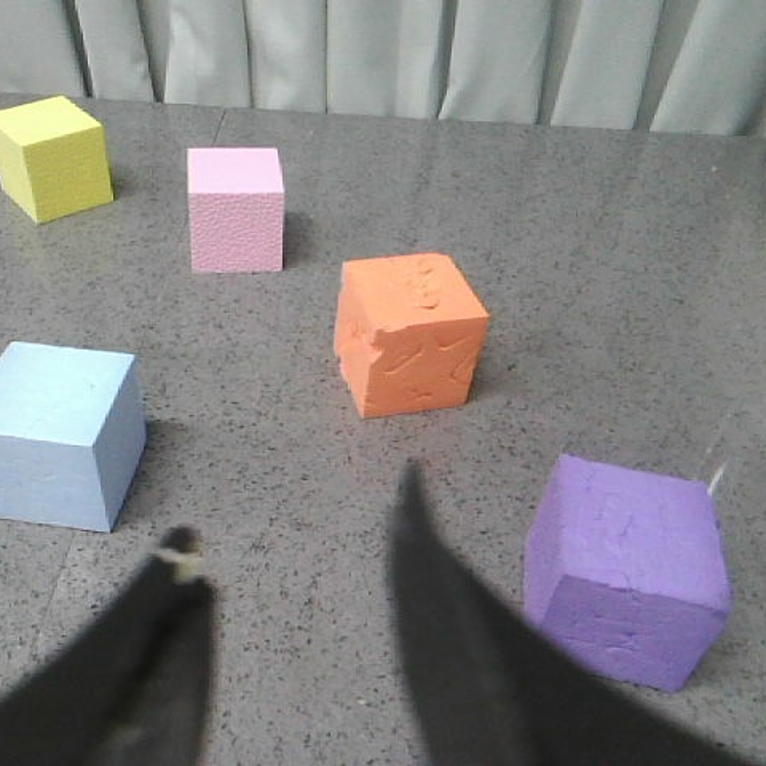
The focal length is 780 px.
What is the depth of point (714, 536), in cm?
29.4
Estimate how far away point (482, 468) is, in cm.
39.6
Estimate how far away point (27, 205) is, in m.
0.563
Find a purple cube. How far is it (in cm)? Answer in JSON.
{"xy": [626, 573], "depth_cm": 28.0}
